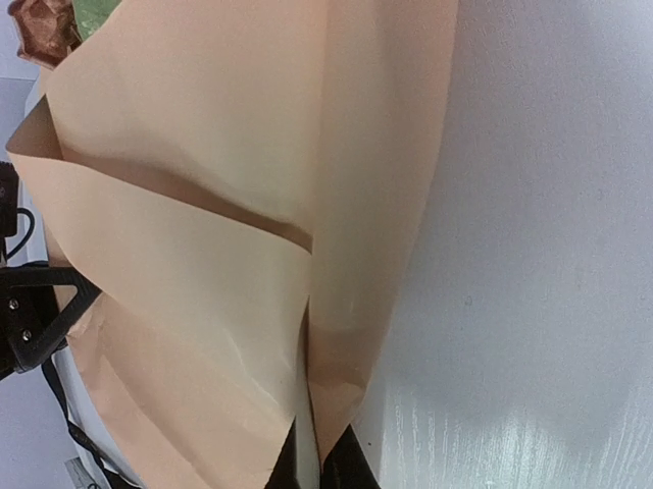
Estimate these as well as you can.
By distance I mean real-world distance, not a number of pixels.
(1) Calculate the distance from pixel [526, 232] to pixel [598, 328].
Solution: 0.034 m
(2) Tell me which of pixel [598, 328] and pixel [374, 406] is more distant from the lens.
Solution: pixel [374, 406]
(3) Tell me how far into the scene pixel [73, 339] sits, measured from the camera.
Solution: 0.186 m
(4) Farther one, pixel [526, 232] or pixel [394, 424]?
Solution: pixel [394, 424]
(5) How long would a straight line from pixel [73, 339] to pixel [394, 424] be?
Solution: 0.201 m
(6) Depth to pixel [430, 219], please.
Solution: 0.095 m
